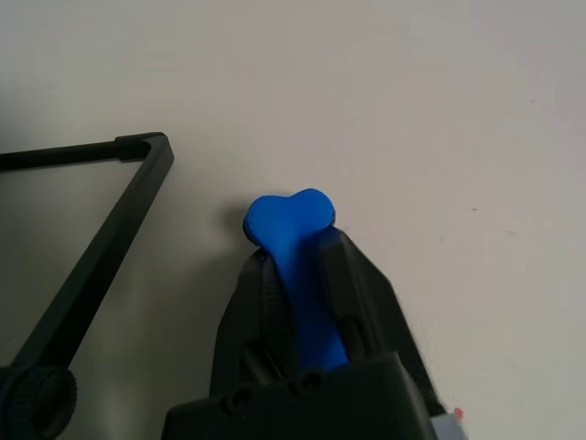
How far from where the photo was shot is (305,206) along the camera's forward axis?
0.418 feet

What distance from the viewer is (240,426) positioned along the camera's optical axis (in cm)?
6.4

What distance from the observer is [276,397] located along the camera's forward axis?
6.6cm

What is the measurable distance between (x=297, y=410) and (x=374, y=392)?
0.014 metres

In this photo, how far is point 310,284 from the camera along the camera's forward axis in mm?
119

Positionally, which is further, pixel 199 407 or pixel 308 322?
pixel 308 322

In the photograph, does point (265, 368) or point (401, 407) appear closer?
point (401, 407)

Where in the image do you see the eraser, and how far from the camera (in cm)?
(289, 225), 12.5 cm

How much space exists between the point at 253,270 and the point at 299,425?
0.188 ft

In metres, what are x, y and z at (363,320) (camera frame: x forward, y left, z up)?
(0.086, -0.018, -0.024)

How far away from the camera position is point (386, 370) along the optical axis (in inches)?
2.52

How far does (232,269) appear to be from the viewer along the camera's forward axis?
15.5 centimetres

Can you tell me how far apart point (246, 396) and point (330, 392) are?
1.8 centimetres

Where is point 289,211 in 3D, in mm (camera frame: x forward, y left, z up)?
(127, -1, 3)

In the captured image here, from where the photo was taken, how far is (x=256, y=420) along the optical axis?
65 millimetres

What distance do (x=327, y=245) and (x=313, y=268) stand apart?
1.2 centimetres

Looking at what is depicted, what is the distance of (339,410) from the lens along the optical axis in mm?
61
